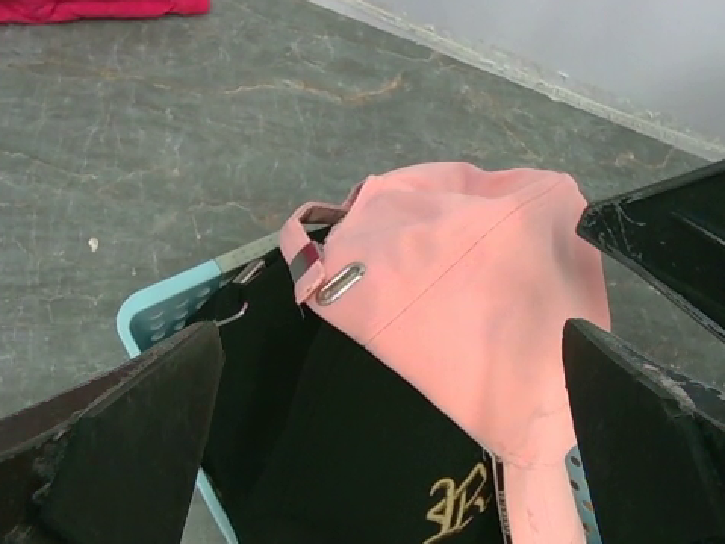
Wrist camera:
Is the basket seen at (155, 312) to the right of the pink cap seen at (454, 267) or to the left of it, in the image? left
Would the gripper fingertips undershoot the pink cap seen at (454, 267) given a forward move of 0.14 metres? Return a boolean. false
